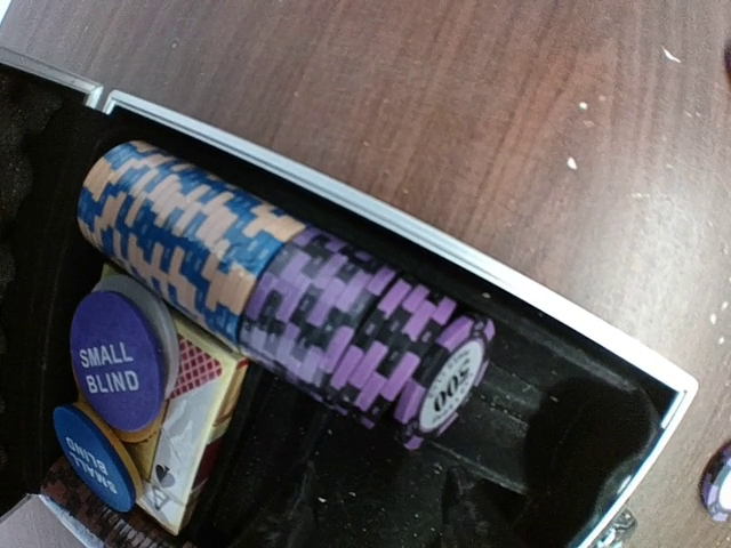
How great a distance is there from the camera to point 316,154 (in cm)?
12.3

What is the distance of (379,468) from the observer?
12.2 centimetres

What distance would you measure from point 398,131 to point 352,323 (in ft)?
0.230

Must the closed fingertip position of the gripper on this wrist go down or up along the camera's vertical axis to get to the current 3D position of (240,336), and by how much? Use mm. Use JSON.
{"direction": "up", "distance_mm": 41}

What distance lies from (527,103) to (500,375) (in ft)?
0.288

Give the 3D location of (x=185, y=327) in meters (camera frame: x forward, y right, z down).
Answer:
(0.108, -0.058, 0.013)

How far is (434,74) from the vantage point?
114 millimetres

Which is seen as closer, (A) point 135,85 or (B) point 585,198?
(B) point 585,198

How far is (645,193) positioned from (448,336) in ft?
0.290

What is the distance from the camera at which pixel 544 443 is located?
107 millimetres

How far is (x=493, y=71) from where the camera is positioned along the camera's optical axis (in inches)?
4.33

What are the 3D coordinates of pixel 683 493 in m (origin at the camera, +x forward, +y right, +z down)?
(0.107, 0.127, 0.086)

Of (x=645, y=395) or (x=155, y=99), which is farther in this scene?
(x=155, y=99)

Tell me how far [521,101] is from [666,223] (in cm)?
6.4

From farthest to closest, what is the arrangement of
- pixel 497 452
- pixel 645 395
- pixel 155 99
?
pixel 155 99, pixel 497 452, pixel 645 395

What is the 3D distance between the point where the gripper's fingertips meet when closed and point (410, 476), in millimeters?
32

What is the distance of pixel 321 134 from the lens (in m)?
0.122

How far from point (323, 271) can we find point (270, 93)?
0.271 feet

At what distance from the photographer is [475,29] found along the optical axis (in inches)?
4.31

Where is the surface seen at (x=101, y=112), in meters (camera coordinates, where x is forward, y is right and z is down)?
(0.098, -0.092, -0.058)

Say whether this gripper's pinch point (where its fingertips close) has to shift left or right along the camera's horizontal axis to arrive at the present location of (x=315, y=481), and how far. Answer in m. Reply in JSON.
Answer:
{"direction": "left", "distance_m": 0.023}

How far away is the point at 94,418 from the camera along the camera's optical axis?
106 millimetres

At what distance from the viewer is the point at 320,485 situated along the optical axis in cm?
12.7

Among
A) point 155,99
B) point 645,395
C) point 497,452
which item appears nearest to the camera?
point 645,395

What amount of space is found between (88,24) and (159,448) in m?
0.223

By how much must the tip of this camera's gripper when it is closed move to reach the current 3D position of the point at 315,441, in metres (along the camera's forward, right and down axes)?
(0.032, -0.022, 0.001)

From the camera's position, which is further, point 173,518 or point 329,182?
point 173,518
